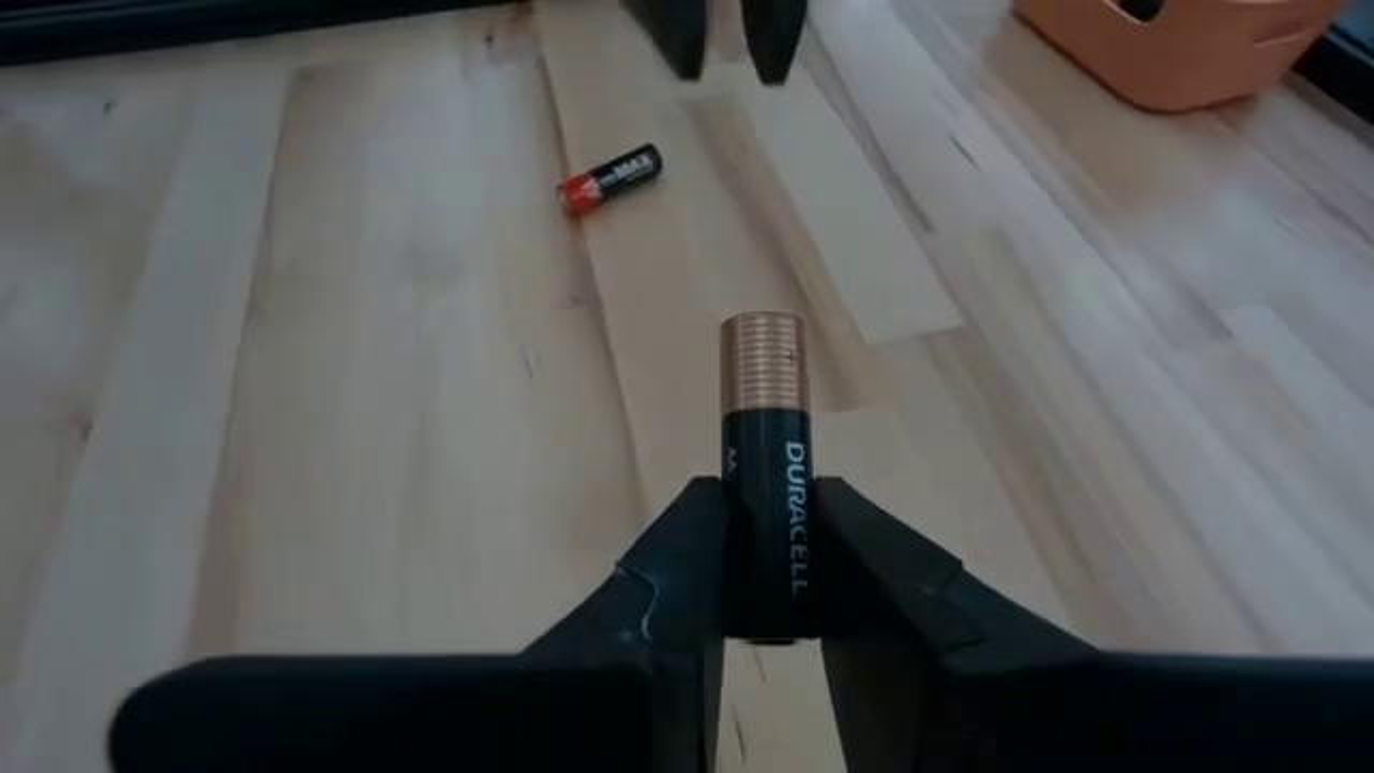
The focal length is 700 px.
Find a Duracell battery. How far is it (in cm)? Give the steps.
Pixel: (763, 460)
Edge pixels: (763, 312), (770, 640)
Span in the image = √((770 - 763)² + (640 - 312)²) = 328 px
Physical span ≈ 4.8 cm
Depth = focal length · physical span / span in the image = 700 · 4.8 / 328 = 10.2 cm
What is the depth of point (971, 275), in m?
0.282
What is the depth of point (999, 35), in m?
0.394
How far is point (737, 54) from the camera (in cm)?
38.2
